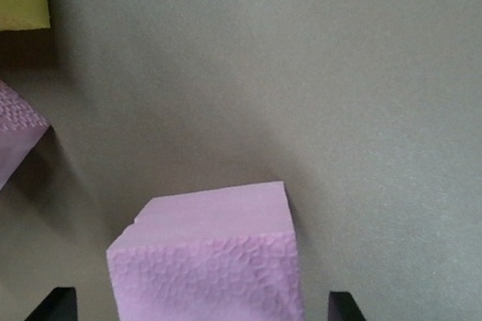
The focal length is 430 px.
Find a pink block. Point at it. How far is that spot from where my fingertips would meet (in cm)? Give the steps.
Where the fingertips would meet: at (203, 313), depth ≈ 16.4 cm
Pink block: at (206, 276), depth ≈ 12.8 cm
Forward = object depth - fingertip depth = 12.8 - 16.4 = -3.6 cm
Right of the fingertips ≈ 0.3 cm
Down from the fingertips ≈ -2.5 cm
Straight-line distance = √(forward² + right² + down²) = √((-3.6)² + 0.3² + (-2.5)²) = 4.4 cm
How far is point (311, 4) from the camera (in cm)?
17.7
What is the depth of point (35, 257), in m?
0.204
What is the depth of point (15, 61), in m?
0.191
